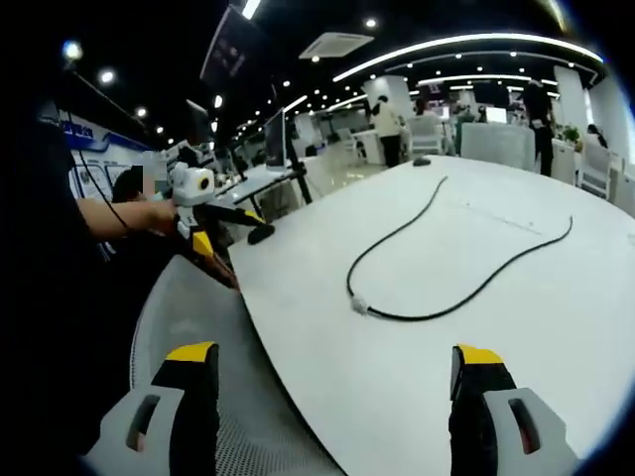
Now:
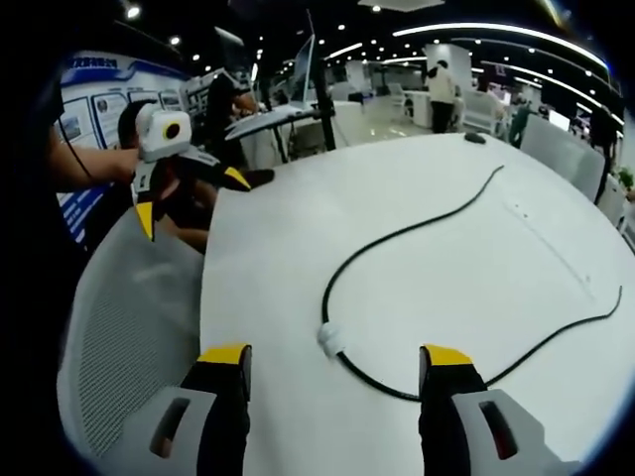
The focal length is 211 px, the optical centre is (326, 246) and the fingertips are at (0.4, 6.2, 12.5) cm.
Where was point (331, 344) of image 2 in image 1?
[363, 303]
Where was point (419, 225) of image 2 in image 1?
[393, 233]
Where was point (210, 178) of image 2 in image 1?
[233, 219]
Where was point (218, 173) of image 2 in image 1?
[240, 214]
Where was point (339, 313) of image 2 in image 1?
[359, 290]
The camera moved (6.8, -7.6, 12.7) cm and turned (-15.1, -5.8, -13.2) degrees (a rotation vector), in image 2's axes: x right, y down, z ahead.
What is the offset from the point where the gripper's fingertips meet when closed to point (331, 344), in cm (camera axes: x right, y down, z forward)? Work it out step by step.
Match in image 1: (363, 303)
Lens distortion: small
Without the rotation = (363, 303) rotated by (15.1, 5.8, 13.2) degrees = (376, 256)
Parallax in y = 256 − 344 = -88 px
Pixels from centre = 256 − 246 = 10 px
Depth = (focal length × move down − pixels from centre × move ahead) / parallax = (211 × (-7.6) − 10 × 12.7) / (-88) = (-1603.6 − 127) / (-88) = -1730.6 / (-88) = 19.7 cm
Right of the camera ≈ 0.5 cm
Down from the camera ≈ 9.9 cm
Offset = (right, down, depth) − fingertips = (0.5, 9.9, 19.7) − (0.4, 6.2, 12.5) = (0.1, 3.7, 7.2) cm
Between the fingers? no
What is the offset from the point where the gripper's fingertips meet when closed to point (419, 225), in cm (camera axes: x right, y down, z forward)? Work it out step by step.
Match in image 1: (393, 233)
Lens distortion: small
Without the rotation = (393, 233) rotated by (15.1, 5.8, 13.2) degrees = (429, 194)
Parallax in y = 194 − 225 = -31 px
Pixels from centre = 194 − 246 = -52 px
Depth = (focal length × move down − pixels from centre × move ahead) / parallax = (211 × (-7.6) − (-52) × 12.7) / (-31) = (-1603.6 − (-660.4)) / (-31) = -943.2 / (-31) = 30.4 cm
Right of the camera ≈ 14.3 cm
Down from the camera ≈ -3.3 cm
Offset = (right, down, depth) − fingertips = (14.3, -3.3, 30.4) − (0.4, 6.2, 12.5) = (13.9, -9.5, 17.9) cm
Between the fingers? no
